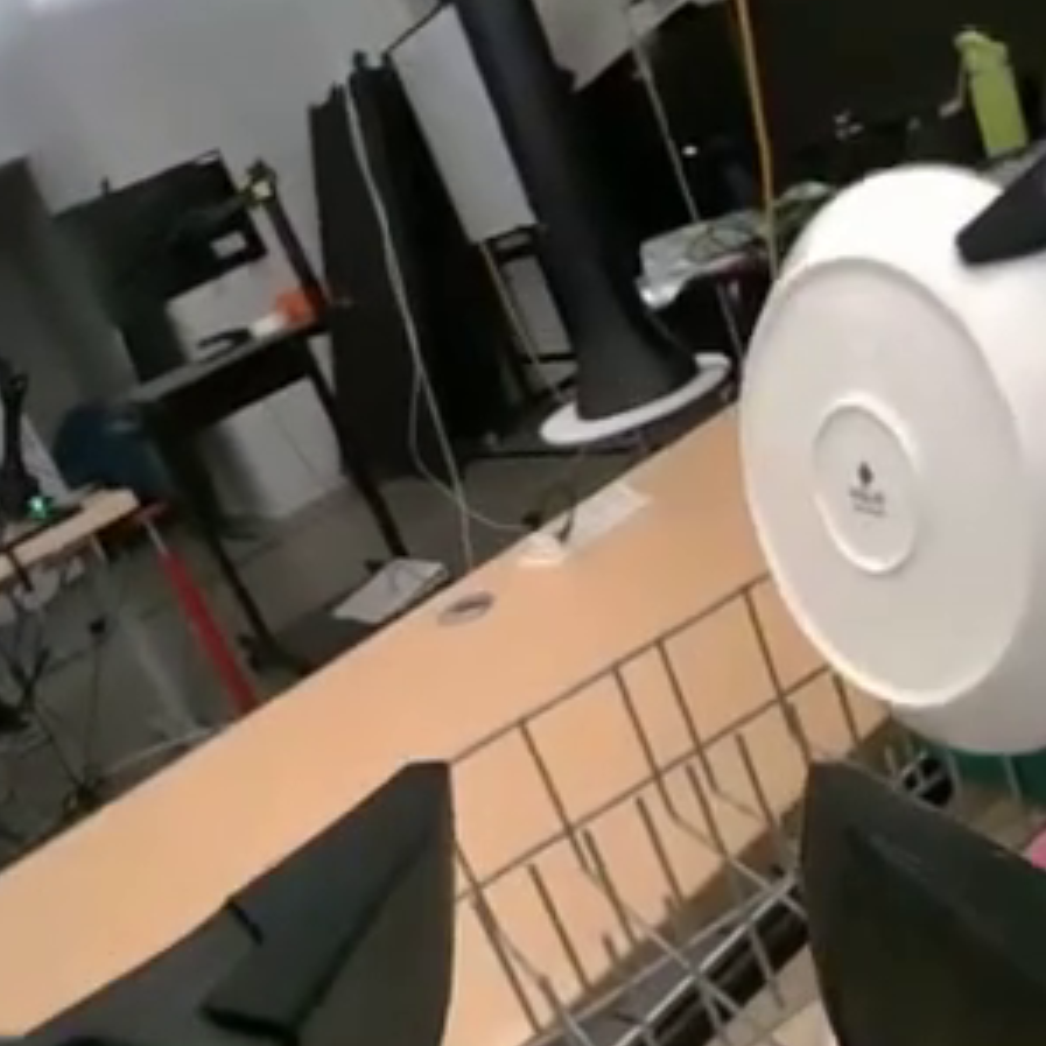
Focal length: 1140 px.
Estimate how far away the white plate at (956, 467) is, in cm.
41.2
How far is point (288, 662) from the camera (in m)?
3.466
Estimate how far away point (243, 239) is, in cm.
335.6
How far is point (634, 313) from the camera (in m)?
2.399
